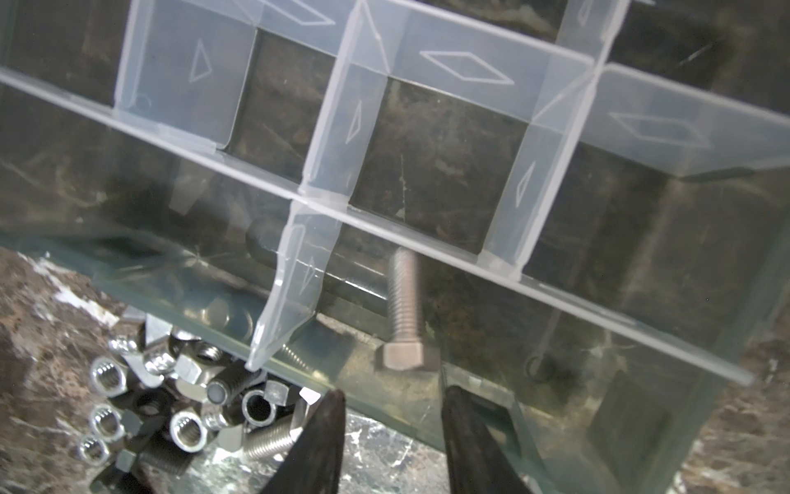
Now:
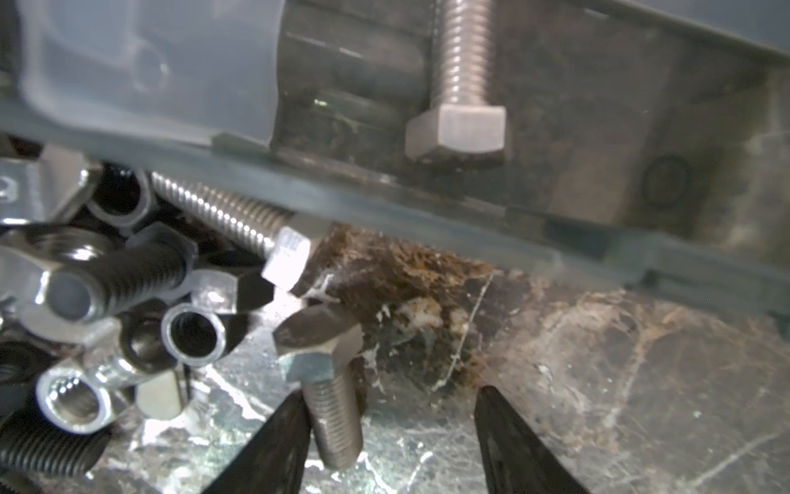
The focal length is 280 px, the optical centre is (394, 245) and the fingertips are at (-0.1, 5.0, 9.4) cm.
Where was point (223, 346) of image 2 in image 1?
[273, 418]
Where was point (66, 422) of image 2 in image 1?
[182, 443]
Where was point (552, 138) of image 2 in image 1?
[472, 328]
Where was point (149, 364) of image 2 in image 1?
[230, 418]
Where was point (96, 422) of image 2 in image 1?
[197, 446]
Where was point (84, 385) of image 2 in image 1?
[194, 424]
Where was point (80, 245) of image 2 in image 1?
[207, 349]
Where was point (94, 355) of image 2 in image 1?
[206, 409]
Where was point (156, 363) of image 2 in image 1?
[234, 418]
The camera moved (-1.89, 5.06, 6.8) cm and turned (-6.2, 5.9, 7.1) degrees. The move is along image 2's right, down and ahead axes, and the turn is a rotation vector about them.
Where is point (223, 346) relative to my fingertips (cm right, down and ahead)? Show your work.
Match in image 1: (273, 418)
Lens distortion: small, but non-square pixels can throw off triangulation
Depth: about 8.6 cm
Right of the camera: about -5.3 cm
Down from the camera: about 2.9 cm
Offset = (right, down, depth) - fingertips = (-5.3, 2.9, 8.6) - (-0.1, 5.0, 9.4) = (-5.2, -2.1, -0.8) cm
Between the fingers? no
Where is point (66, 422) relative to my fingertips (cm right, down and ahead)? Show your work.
Match in image 1: (182, 443)
Lens distortion: small
Without the rotation = (182, 443) rotated by (6.2, -5.9, -7.1) degrees = (177, 440)
Disparity in x = 177 - 66 = 111 px
Pixels from centre = 177 - 394 = -217 px
Depth = (focal length * move right - pixels from centre * move ahead) / disparity = (280 * (-1.89) - (-217) * 6.8) / 111 = (-529.2 - (-1475.6)) / 111 = 946.4 / 111 = 8.5 cm
Right of the camera: about -10.0 cm
Down from the camera: about 5.1 cm
Offset = (right, down, depth) - fingertips = (-10.0, 5.1, 8.5) - (-0.1, 5.0, 9.4) = (-9.9, 0.1, -0.9) cm
Between the fingers? no
